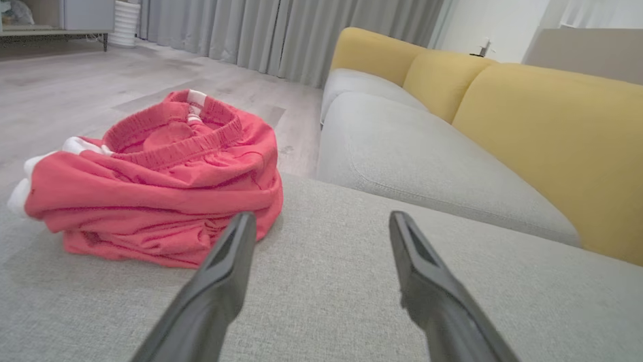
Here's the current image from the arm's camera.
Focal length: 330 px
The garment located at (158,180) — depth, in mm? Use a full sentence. The camera sees the garment located at (158,180) at a depth of 244 millimeters.
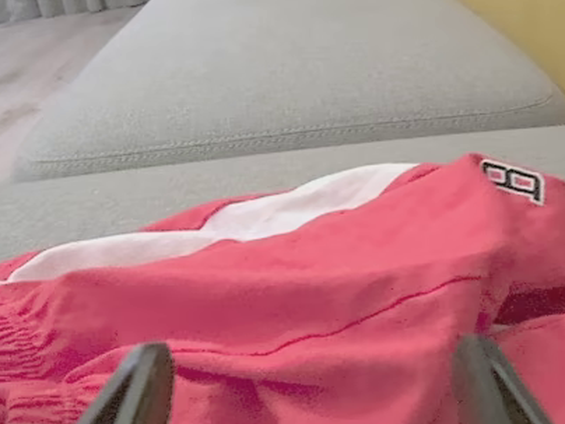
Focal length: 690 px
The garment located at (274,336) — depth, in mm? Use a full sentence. The camera sees the garment located at (274,336) at a depth of 196 millimeters.
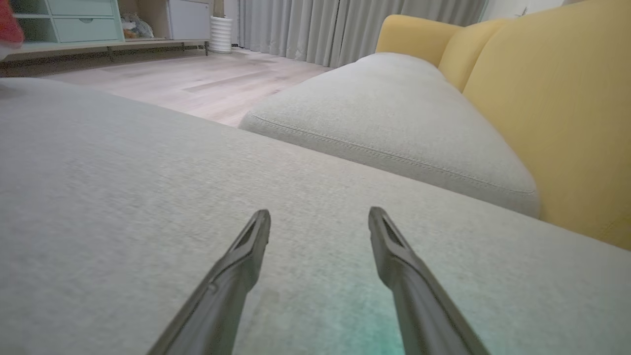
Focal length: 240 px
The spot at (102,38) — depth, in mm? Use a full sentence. The camera sees the spot at (102,38) at a depth of 1665 millimeters.
